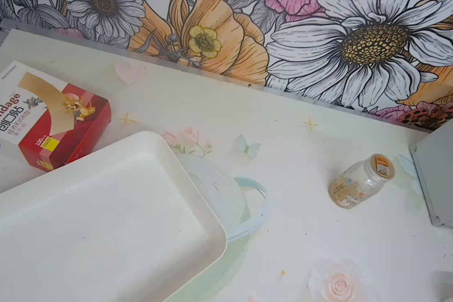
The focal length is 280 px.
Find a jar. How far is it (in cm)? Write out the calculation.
Position in the image: (366, 175)
Endpoints: (333, 202), (389, 160)
Apparent span = √((389 − 333)² + (202 − 160)²) = 70 px
True span ≈ 10.2 cm
Depth = focal length × true span / apparent span = 280 × 10.2 / 70 = 40.8 cm
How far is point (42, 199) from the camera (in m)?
0.334
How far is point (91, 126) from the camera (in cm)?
35.9
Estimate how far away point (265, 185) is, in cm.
44.0
